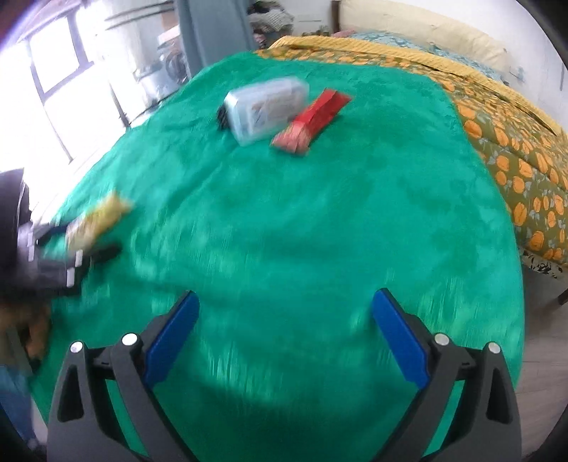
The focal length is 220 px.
What's the camera's distance to the spot at (199,133)? Reply in plain English.

Seen from the camera, the spot at (199,133) lies at a depth of 269 mm.

Relative to the camera, is the spot at (389,153) nearer than the spot at (374,311)?

no

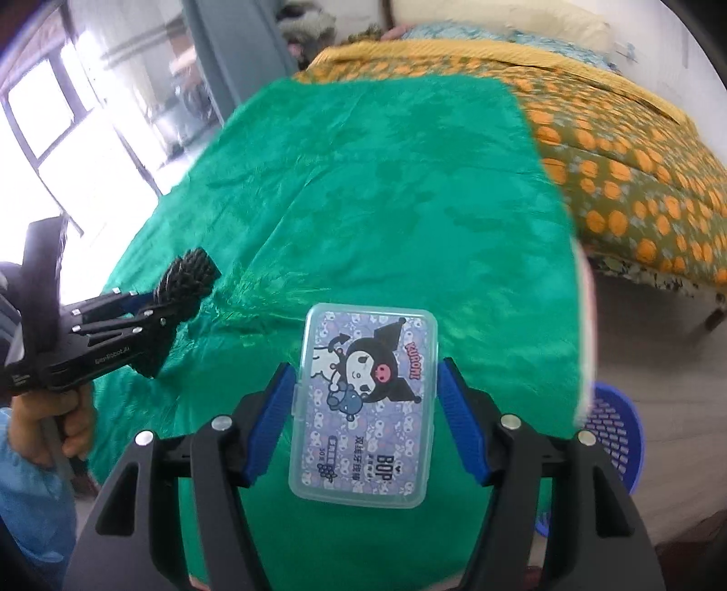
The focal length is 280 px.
What's the camera's distance to the spot at (277,218)? Reply in plain English.

Seen from the camera, the spot at (277,218) lies at a depth of 292 mm.

Relative to the camera, is the spot at (185,206) nearer than the spot at (495,143)?

no

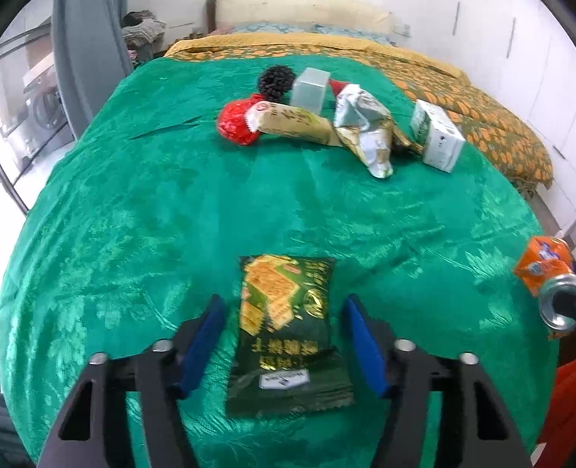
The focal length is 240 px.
What's the camera's distance to the spot at (379,369)? Reply in plain English.

Seen from the camera, the spot at (379,369) lies at a depth of 68 mm.

Relative to the camera, is the spot at (309,94) nearer than the spot at (405,258)?

no

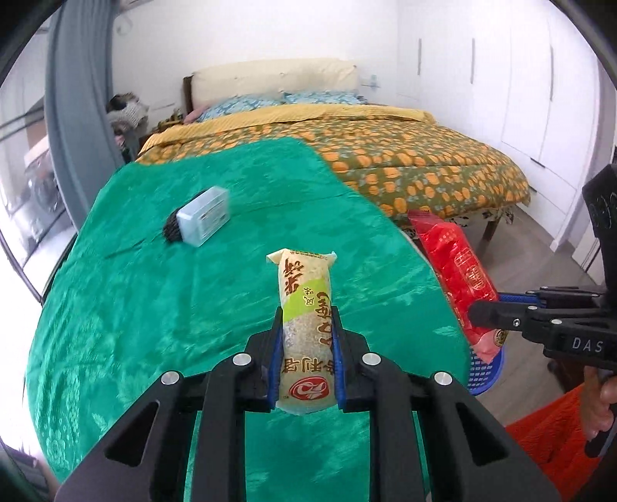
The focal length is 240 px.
What's the camera's distance to the spot at (460,171)? Reply in plain English.

Seen from the camera, the spot at (460,171) lies at a depth of 667 mm.

Relative to the camera, is the spot at (274,286) nearer than the spot at (275,140)?

yes

